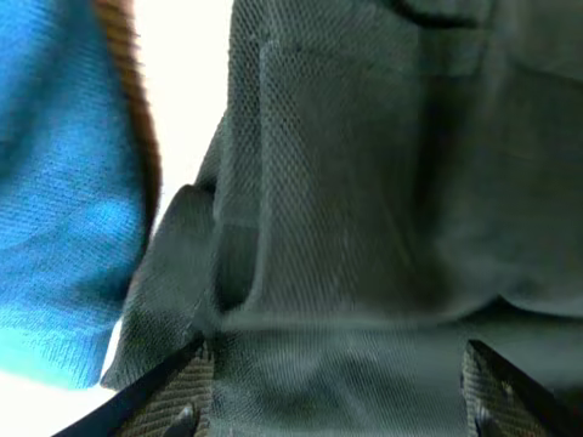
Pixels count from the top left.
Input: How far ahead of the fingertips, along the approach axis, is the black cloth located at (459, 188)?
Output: Close to 0.7 inches.
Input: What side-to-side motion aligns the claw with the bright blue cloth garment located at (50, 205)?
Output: Close to 2.3 inches to the left.
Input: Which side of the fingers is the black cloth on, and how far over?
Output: My estimate is 1.2 inches to the right.
